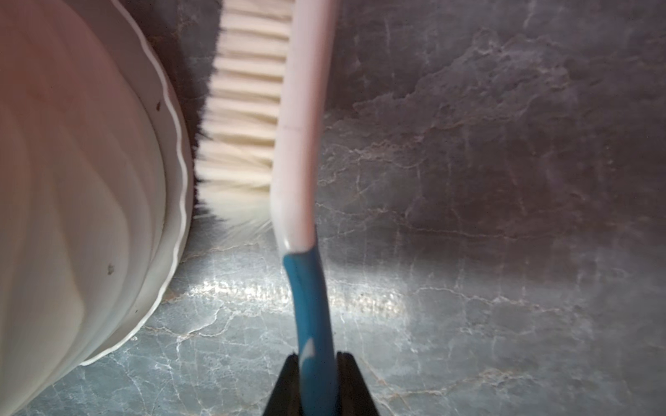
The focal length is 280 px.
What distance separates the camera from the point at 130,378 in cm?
17.6

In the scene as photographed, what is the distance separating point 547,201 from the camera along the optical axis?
0.143m

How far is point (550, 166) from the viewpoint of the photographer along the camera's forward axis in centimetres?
14.1

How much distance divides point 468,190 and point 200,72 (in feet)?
0.493

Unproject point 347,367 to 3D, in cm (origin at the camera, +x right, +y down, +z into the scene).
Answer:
(0.4, 4.5, 8.5)

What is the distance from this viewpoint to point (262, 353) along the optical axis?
0.544 ft

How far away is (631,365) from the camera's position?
0.491 feet

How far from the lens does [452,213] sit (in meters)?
0.147

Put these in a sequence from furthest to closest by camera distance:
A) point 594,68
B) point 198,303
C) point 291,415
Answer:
point 198,303 → point 594,68 → point 291,415

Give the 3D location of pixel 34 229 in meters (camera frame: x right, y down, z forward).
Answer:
(-0.082, 0.006, 0.073)

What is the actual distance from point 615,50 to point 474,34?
0.060m

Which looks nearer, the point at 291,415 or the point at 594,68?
the point at 291,415

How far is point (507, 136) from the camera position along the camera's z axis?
141 mm

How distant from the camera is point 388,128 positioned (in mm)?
144

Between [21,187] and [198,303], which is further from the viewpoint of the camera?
[198,303]

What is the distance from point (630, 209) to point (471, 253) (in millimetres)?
72

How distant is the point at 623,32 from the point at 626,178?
0.197 ft
